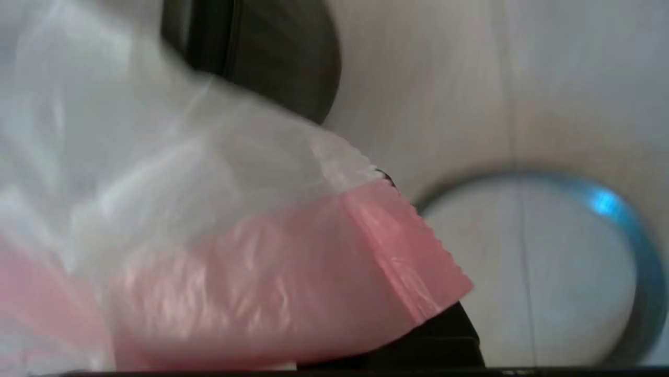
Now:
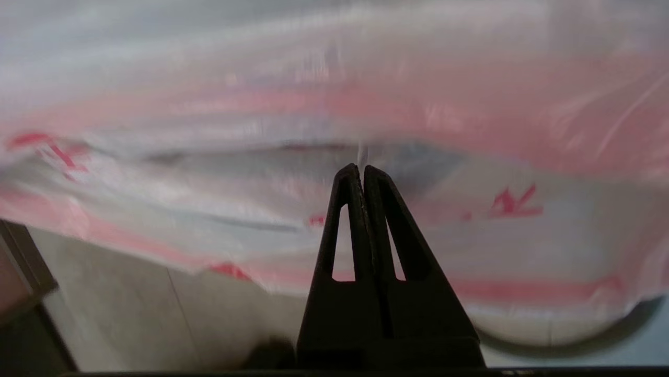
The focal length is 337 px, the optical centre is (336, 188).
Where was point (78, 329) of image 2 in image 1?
out of view
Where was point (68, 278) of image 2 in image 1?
out of view
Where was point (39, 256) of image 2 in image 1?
out of view
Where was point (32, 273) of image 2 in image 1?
out of view
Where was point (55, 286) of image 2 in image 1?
out of view
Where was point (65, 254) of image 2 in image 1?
out of view
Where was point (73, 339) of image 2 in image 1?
out of view
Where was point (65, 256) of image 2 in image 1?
out of view
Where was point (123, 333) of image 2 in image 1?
out of view
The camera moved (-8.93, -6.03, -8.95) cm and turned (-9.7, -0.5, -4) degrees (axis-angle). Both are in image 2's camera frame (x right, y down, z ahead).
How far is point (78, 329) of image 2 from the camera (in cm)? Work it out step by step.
In image 1: out of view, so can't triangulate
Estimated depth ≈ 72.2 cm
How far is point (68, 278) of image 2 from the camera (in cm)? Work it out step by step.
In image 1: out of view, so can't triangulate
Estimated depth ≈ 67.6 cm
